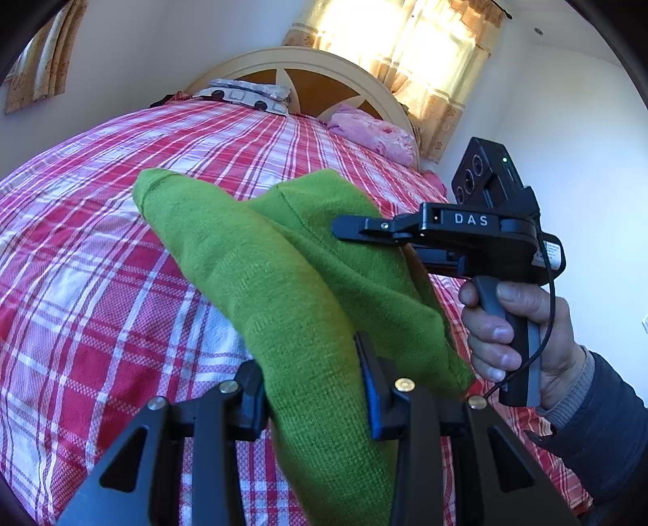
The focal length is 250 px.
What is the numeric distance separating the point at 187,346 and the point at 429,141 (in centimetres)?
218.2

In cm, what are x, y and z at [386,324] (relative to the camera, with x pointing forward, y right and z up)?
(14.4, 4.3, -2.9)

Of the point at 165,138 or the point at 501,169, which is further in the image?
the point at 165,138

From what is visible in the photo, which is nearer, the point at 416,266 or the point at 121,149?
the point at 416,266

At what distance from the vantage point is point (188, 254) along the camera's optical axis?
0.401 feet

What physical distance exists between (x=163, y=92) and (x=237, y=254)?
2.086 meters

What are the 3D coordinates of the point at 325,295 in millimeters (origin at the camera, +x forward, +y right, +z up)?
(110, 4, -8)

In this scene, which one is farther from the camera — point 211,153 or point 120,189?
point 211,153

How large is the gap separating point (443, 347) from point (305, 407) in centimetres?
11.0

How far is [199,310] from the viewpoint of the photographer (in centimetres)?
18.7

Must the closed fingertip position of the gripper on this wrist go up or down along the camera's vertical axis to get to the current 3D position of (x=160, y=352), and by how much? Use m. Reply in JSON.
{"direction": "down", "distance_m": 0.020}

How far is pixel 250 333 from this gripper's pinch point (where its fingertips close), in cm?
4.5

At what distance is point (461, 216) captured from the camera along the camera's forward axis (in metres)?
0.134

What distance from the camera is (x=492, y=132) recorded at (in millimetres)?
1593

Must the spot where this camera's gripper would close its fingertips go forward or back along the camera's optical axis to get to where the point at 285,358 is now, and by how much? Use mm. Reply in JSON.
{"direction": "back", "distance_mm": 43}

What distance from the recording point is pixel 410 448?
50 mm

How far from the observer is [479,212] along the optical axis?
0.426 ft

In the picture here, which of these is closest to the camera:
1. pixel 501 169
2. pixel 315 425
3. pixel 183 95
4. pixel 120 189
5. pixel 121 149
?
pixel 315 425

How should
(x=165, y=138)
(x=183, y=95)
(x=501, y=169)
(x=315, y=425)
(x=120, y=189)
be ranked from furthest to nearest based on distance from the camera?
1. (x=183, y=95)
2. (x=165, y=138)
3. (x=120, y=189)
4. (x=501, y=169)
5. (x=315, y=425)

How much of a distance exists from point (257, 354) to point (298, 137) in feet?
3.027

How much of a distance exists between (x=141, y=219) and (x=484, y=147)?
355 mm

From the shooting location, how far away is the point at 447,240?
147mm

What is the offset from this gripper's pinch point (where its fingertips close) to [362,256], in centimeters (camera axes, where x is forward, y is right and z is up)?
(4.5, 3.3, 4.9)

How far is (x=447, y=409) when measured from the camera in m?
0.068

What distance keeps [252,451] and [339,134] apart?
4.927 feet

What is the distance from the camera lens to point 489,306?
15.7 cm

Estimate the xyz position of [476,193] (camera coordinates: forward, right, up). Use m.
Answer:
(0.171, 0.137, 0.071)
